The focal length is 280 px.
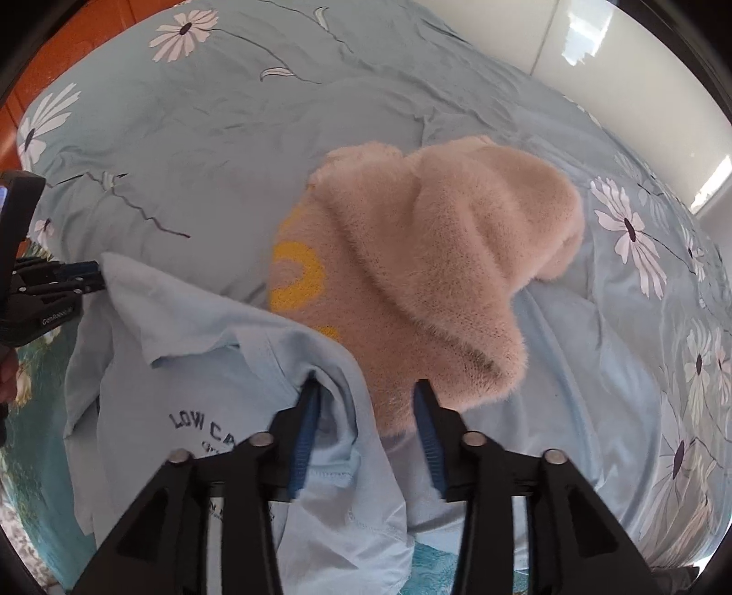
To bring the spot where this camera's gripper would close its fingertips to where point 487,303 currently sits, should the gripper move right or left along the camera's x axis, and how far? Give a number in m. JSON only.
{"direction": "right", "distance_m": 0.062}

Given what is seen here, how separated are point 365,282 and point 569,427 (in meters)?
0.190

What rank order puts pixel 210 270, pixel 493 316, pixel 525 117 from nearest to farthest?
pixel 493 316 < pixel 210 270 < pixel 525 117

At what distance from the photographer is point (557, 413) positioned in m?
0.168

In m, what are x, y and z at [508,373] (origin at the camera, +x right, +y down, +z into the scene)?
(0.075, 0.031, 0.132)

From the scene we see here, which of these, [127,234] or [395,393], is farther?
[127,234]

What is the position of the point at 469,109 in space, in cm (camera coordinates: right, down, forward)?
(17.8, -34.7, 36.2)

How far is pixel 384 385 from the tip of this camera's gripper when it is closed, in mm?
24

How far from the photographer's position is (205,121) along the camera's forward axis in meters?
0.289

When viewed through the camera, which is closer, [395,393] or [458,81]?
[395,393]

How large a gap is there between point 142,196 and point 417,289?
338mm

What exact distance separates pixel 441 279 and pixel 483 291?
0.93 inches

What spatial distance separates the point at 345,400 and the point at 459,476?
6.6 centimetres

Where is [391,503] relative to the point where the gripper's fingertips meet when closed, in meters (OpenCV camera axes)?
(0.015, 0.072, 0.006)

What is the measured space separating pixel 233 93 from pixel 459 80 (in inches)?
17.05

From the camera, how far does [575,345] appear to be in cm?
19.1

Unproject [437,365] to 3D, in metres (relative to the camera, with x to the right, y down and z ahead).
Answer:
(0.039, 0.027, 0.146)

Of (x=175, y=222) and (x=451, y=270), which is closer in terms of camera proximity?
(x=451, y=270)

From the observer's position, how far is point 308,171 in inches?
10.42

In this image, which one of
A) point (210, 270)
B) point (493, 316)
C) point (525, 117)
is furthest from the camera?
point (525, 117)

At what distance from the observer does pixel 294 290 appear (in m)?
0.179

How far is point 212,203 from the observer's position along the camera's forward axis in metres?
0.241

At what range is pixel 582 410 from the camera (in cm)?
16.8

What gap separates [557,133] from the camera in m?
0.375

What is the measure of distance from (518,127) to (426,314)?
1.495 feet

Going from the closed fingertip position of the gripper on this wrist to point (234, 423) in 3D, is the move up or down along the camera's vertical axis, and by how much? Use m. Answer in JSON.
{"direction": "down", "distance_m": 0.042}

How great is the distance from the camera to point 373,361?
15.5 cm
